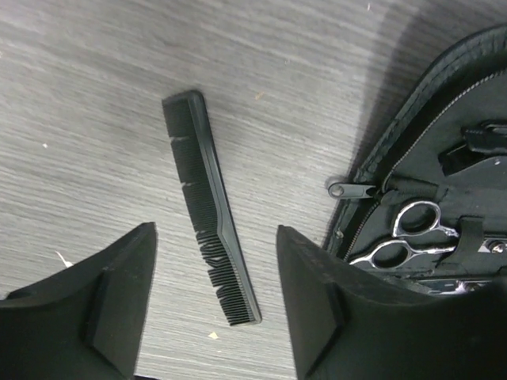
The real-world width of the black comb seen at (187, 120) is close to 2.3 cm.
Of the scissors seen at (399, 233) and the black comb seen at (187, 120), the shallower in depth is the black comb.
